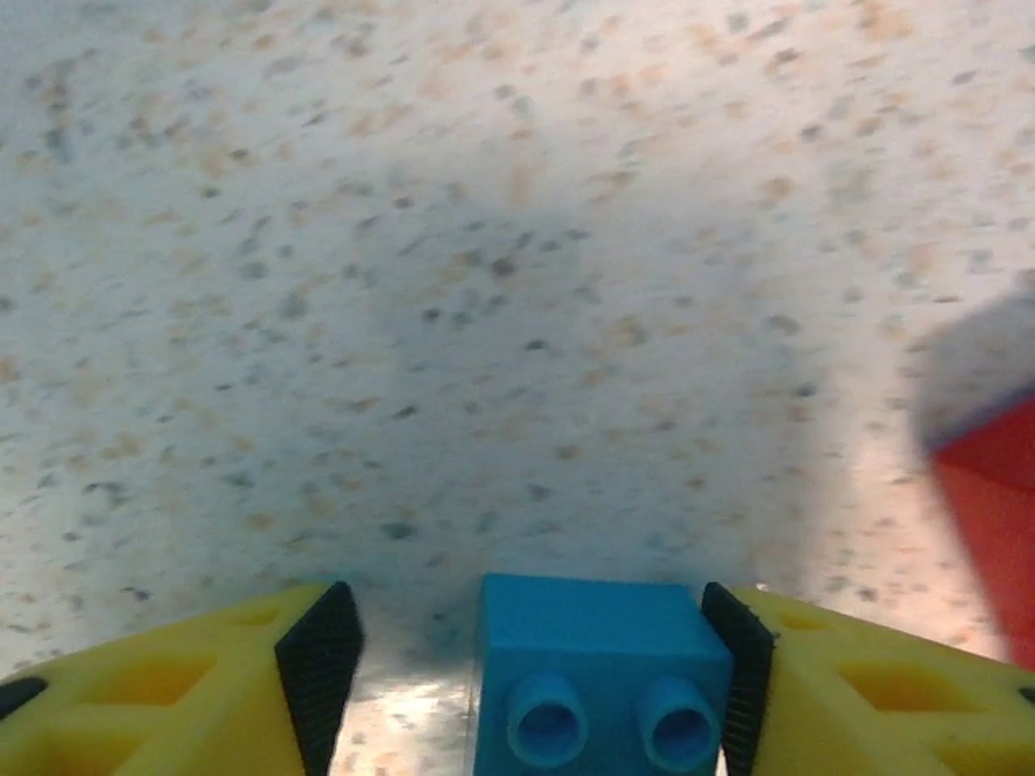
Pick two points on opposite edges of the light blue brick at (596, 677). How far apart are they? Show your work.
Physical size ≈ 3.2 cm
Opposite edges: (481, 674), (730, 681)
Size in pixels = √((730 - 481)² + (681 - 674)²) = 249 px
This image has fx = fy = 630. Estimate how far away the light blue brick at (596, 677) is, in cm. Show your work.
Distance = focal length × physical size / size in pixels = 630 × 3.2 / 249 = 8.1 cm
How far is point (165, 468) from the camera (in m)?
0.09
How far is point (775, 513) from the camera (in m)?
0.10
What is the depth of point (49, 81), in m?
0.08
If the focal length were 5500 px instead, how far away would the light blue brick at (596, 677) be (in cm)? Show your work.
Distance = focal length × physical size / size in pixels = 5500 × 3.2 / 249 = 70.7 cm
